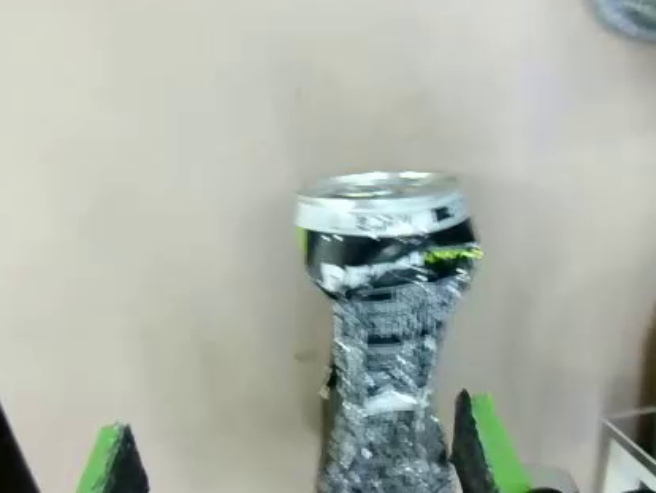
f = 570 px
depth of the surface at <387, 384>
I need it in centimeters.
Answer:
That's 18.5 centimetres.
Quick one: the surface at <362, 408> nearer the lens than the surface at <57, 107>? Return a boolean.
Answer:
True
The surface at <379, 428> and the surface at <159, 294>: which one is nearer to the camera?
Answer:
Going with the surface at <379, 428>.
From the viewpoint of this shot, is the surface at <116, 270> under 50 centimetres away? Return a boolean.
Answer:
True
